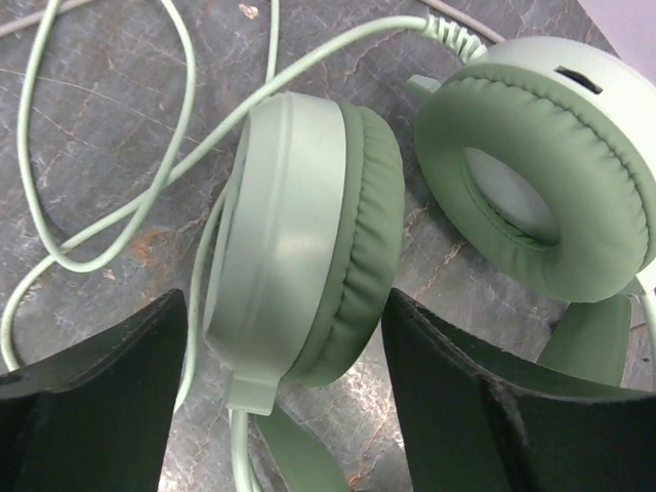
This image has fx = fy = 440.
Input: Which one is less deep in the scene, point [91, 310] or the mint-green headphones near [565, 174]?
Output: Closer: the mint-green headphones near [565, 174]
